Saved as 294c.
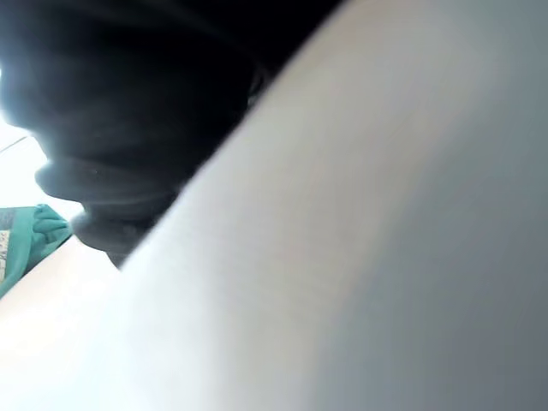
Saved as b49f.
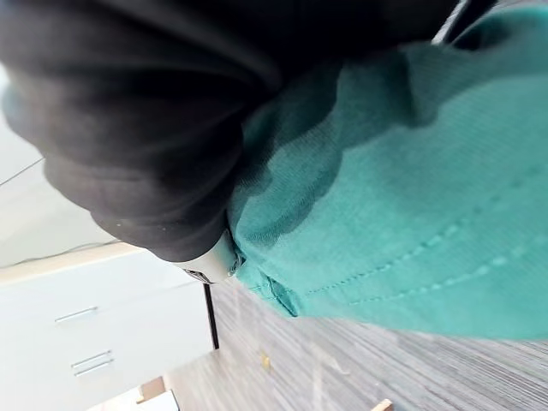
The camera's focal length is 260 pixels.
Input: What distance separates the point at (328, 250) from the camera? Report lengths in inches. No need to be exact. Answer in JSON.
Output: {"result_in": 3}
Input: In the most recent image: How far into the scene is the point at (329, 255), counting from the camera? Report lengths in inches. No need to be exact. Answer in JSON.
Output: {"result_in": 3}
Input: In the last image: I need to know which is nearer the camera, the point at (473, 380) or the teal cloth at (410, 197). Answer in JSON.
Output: {"result": "teal cloth at (410, 197)"}
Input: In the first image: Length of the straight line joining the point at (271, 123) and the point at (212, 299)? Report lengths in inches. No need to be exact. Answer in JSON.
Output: {"result_in": 2}
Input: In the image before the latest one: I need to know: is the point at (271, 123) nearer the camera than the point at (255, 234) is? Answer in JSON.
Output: {"result": false}
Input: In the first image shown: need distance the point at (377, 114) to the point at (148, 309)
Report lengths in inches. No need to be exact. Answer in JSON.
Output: {"result_in": 3}
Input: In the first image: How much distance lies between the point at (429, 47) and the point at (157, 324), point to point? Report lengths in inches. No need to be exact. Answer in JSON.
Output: {"result_in": 4}
